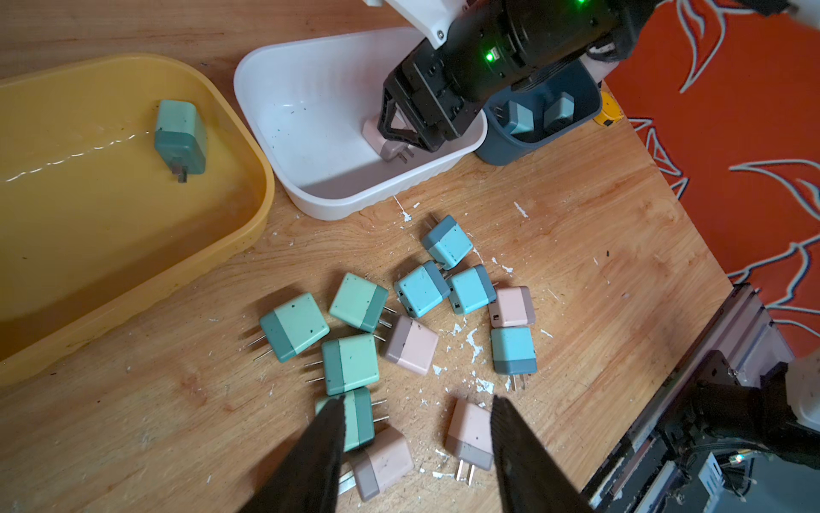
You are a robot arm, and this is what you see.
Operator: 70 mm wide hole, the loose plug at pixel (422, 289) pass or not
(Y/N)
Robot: Y
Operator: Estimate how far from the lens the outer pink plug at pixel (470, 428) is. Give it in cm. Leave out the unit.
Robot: 26.9
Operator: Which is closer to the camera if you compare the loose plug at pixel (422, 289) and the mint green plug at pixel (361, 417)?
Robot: mint green plug
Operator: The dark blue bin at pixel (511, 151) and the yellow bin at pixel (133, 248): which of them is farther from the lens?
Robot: dark blue bin
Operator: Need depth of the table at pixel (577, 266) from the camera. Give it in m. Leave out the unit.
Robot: 0.414
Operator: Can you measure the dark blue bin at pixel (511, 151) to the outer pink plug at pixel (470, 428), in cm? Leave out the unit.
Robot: 29.8
